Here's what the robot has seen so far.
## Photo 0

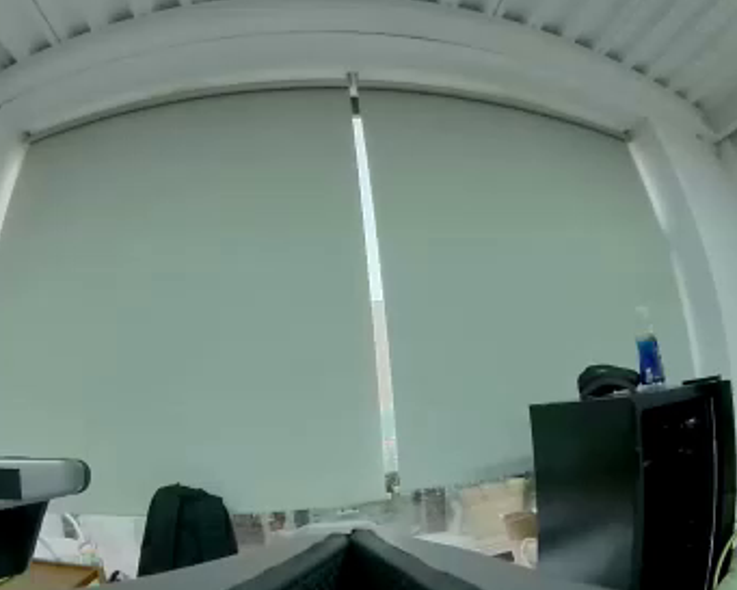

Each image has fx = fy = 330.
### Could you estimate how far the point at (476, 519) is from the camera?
1258 millimetres

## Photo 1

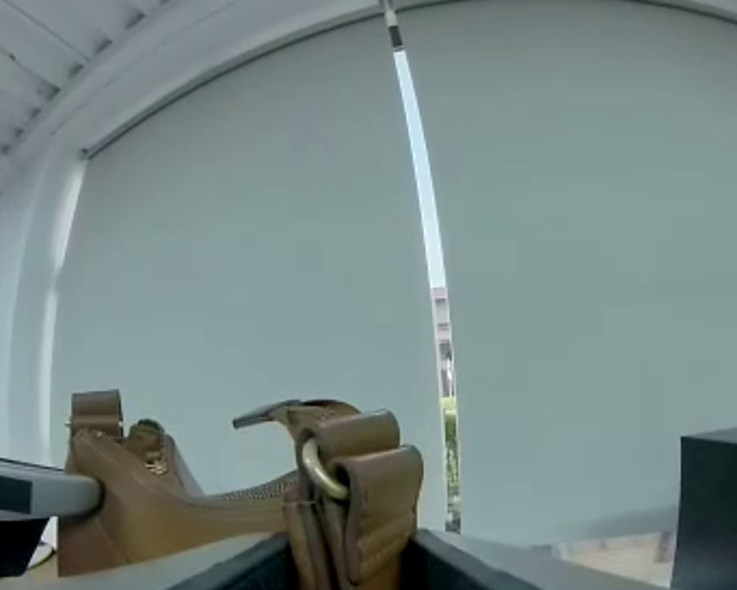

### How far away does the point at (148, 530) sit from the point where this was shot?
125 millimetres

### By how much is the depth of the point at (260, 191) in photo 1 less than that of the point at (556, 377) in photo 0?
161 millimetres

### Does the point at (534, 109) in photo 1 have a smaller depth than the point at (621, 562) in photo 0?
Nope

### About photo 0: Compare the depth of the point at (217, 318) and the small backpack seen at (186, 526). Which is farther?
The point at (217, 318)

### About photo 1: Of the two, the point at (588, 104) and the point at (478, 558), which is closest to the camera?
The point at (478, 558)

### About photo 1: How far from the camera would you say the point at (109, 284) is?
1132 millimetres

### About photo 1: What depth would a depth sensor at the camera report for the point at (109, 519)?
130 millimetres

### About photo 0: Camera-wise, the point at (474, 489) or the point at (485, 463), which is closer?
The point at (485, 463)

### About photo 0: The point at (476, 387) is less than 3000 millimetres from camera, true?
Yep

